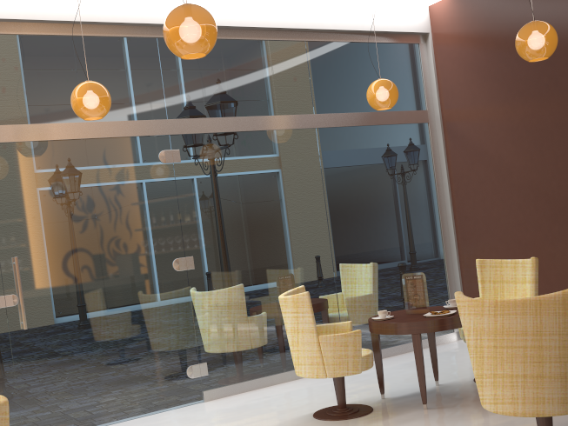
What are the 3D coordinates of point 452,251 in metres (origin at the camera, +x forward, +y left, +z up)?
(8.80, -1.92, -0.44)

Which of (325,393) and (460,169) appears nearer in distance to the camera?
(325,393)

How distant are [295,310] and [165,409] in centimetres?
190

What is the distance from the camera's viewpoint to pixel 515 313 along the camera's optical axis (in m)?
3.99

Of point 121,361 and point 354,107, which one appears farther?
point 354,107

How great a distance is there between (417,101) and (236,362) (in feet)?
11.9

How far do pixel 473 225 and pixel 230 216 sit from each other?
9.34 feet

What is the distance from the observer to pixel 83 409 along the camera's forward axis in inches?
256

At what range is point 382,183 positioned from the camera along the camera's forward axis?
8.40 m

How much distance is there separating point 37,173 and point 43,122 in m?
0.44

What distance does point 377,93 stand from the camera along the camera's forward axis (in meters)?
7.15

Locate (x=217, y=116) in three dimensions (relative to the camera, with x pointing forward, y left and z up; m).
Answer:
(7.42, 0.63, 0.93)

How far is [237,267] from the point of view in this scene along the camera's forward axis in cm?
739

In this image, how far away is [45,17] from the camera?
656cm

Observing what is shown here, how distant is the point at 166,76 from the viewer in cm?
718

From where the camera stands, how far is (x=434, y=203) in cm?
877

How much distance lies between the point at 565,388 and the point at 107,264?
4.10 m

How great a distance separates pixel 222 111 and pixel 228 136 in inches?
9.4

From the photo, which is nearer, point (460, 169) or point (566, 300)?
point (566, 300)

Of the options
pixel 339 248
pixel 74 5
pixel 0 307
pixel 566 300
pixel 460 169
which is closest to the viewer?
pixel 566 300

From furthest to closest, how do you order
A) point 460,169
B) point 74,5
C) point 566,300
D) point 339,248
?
point 460,169 > point 339,248 > point 74,5 > point 566,300

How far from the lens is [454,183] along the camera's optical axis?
8.73 meters

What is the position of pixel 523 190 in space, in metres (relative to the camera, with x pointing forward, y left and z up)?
(7.90, -2.44, 0.22)
